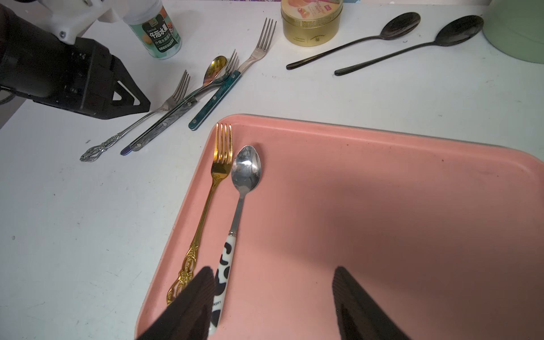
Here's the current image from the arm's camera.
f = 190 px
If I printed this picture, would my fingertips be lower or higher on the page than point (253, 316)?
In the picture, the fingertips appear higher than point (253, 316).

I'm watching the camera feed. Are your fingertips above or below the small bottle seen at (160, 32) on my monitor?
The fingertips appear below the small bottle seen at (160, 32) in the photo.

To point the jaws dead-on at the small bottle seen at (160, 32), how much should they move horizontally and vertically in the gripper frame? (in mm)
Centering the claw on the small bottle seen at (160, 32) means moving it 192 mm left and 135 mm up.

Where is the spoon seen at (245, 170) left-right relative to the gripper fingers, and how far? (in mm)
Seen from the wrist camera, the spoon seen at (245, 170) is offset from the fingertips by 33 mm left.

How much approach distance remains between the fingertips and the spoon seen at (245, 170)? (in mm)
Depth-wise, along the approach, the spoon seen at (245, 170) lies in front of the fingers by 142 mm.

